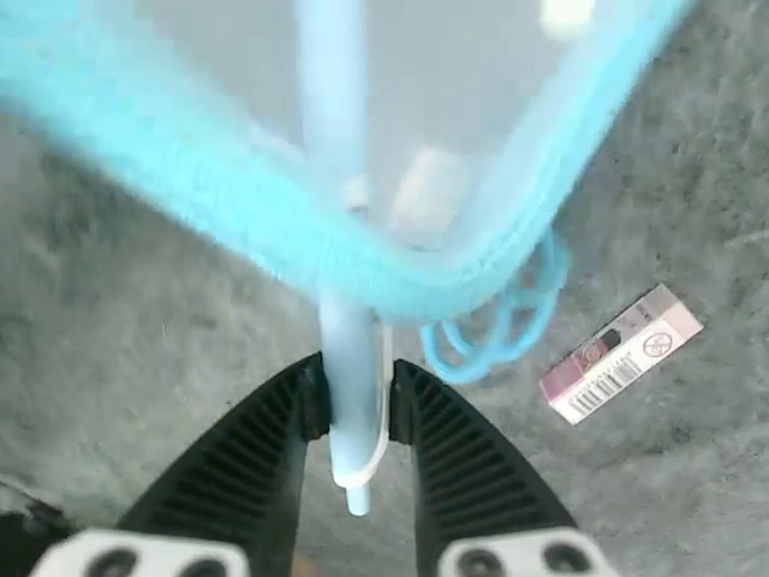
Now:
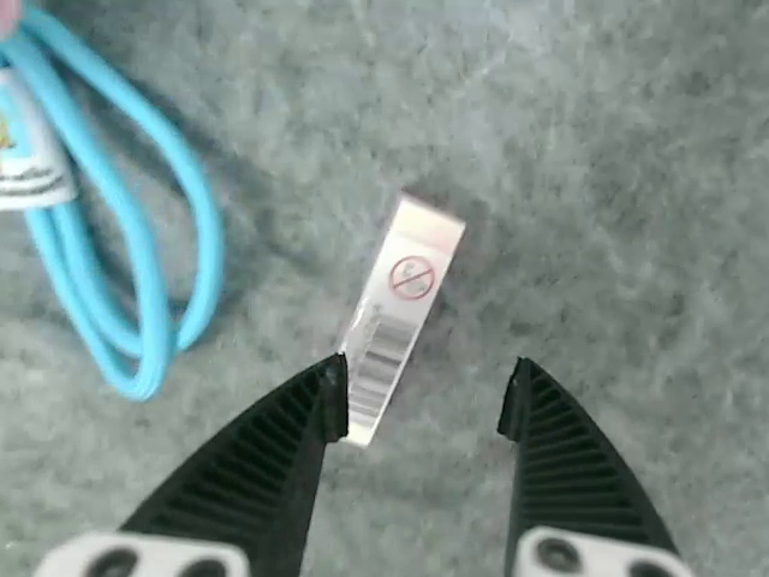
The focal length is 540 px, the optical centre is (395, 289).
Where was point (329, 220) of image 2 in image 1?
[606, 285]
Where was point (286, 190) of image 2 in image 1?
[590, 258]
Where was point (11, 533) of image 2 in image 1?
hidden
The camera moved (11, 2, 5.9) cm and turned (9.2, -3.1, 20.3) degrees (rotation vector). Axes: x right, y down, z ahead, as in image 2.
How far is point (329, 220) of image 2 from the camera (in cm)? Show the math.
Match in image 1: (606, 285)
Lens distortion: small
Corrected for the turn = (606, 285) rotated by (-9.2, 3.1, -20.3) degrees = (640, 291)
Parallax in x = 640 − 329 = 311 px
Pixels from centre = 640 − 395 = 245 px
Depth = (focal length × move right − pixels from centre × move ahead) ÷ parallax = (540 × 11 − 245 × 5.9) ÷ 311 = (5940 − 1445.5) ÷ 311 = 4494.5 ÷ 311 = 14.5 cm
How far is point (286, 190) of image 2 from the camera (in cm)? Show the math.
Match in image 1: (590, 258)
Lens distortion: small
Corrected for the turn = (590, 258) rotated by (-9.2, 3.1, -20.3) degrees = (614, 271)
Parallax in x = 614 − 286 = 328 px
Pixels from centre = 614 − 395 = 219 px
Depth = (focal length × move right − pixels from centre × move ahead) ÷ parallax = (540 × 11 − 219 × 5.9) ÷ 328 = (5940 − 1292.1) ÷ 328 = 4647.9 ÷ 328 = 14.2 cm
